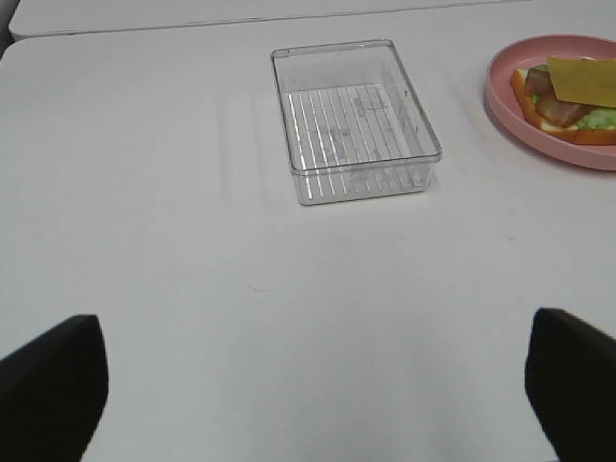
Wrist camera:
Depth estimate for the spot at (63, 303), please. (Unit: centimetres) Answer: 41.7
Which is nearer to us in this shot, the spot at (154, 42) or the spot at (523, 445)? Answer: spot at (523, 445)
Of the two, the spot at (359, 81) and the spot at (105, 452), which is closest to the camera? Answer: spot at (105, 452)
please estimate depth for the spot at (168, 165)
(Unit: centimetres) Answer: 51.4
